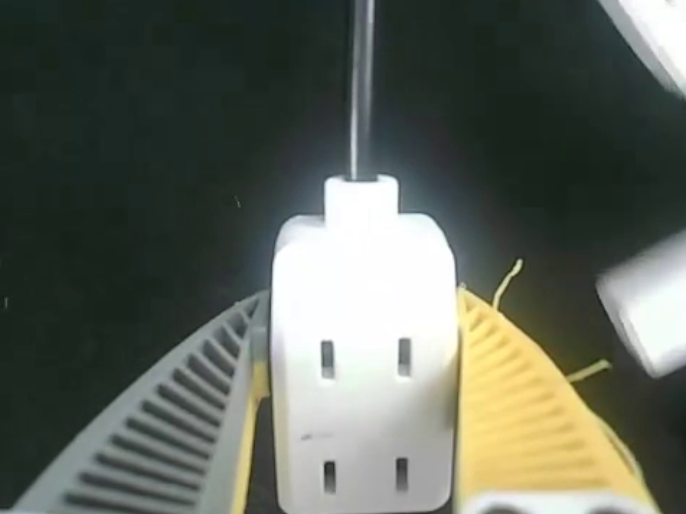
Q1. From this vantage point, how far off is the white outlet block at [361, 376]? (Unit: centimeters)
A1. 11.7

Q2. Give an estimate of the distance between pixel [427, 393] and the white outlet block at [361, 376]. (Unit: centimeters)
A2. 1.2

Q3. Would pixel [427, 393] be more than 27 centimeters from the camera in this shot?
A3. no

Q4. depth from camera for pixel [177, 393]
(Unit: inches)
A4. 3.9

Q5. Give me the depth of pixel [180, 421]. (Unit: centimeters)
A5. 9.4

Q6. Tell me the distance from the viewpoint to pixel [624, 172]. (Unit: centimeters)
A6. 19.0

